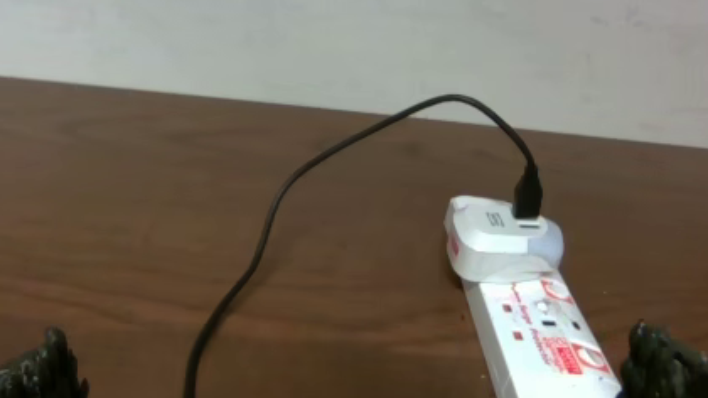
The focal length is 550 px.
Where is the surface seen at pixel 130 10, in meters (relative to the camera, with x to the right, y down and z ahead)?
(-0.232, -0.195, 0.559)

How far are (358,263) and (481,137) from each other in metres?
0.28

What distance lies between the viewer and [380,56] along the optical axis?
0.59m

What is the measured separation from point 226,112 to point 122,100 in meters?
0.12

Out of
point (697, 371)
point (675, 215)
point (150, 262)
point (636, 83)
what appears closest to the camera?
point (697, 371)

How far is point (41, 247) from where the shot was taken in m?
0.37

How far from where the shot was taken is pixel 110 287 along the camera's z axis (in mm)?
345

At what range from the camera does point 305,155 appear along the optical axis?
20.60 inches

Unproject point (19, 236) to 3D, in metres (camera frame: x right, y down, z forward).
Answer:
(-0.235, 0.027, 0.377)

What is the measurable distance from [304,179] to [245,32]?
0.20m

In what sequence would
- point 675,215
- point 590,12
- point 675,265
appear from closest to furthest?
point 675,265 < point 675,215 < point 590,12

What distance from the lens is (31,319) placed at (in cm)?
31.5

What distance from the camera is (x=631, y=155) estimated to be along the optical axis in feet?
2.00

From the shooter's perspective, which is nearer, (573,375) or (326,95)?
(573,375)

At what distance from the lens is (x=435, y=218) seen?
0.46 metres

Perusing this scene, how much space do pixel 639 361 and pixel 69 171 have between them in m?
0.47

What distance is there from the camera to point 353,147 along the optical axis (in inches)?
21.73

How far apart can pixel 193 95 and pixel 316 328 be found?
0.37m

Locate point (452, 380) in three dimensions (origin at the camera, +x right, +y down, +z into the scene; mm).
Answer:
(56, 103, 314)

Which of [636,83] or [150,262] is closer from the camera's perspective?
[150,262]

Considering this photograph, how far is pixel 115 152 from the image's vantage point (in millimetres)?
490

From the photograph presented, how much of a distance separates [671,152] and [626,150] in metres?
0.06

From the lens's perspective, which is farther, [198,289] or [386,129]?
[386,129]
